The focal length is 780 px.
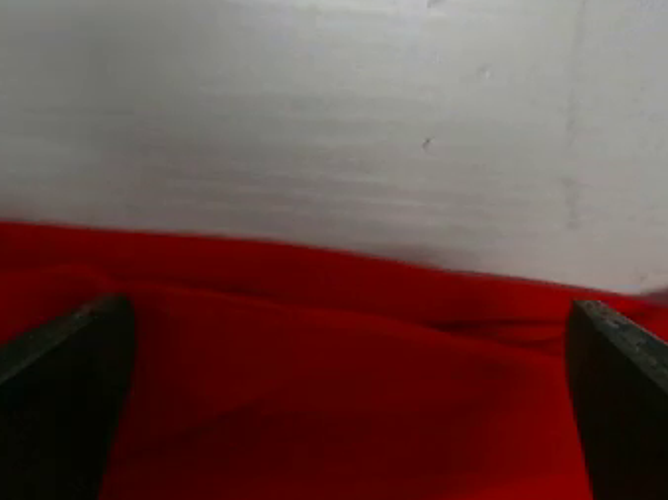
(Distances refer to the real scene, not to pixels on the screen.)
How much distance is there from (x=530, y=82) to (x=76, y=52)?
0.330 ft

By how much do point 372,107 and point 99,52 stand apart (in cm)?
5.9

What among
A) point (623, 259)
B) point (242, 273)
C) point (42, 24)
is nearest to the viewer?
point (42, 24)

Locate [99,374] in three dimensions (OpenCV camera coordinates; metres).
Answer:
(-0.040, 0.021, 0.137)

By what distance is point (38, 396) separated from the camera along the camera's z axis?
11.3 cm

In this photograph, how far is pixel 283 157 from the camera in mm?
174

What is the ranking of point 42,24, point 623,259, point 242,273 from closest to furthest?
point 42,24, point 242,273, point 623,259

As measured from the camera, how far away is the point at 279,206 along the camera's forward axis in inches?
6.99

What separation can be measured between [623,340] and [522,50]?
86 mm

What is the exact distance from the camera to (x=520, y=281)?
0.193 meters

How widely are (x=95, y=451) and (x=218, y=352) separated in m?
0.040

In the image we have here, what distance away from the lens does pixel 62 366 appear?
0.121m

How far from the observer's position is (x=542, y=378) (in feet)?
0.609

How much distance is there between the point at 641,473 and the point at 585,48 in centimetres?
10.9

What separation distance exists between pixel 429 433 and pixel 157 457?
0.063m

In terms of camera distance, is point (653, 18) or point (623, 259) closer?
point (653, 18)

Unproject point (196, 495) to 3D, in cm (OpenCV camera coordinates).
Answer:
(-3.1, 5.6, 18.0)

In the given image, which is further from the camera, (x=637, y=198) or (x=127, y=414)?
(x=637, y=198)

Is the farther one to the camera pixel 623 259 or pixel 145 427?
pixel 623 259

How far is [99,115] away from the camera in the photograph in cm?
16.3

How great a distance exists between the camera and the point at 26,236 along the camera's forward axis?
0.550ft

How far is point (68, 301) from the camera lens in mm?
155

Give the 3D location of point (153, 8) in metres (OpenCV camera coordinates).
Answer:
(-0.037, -0.049, 0.158)
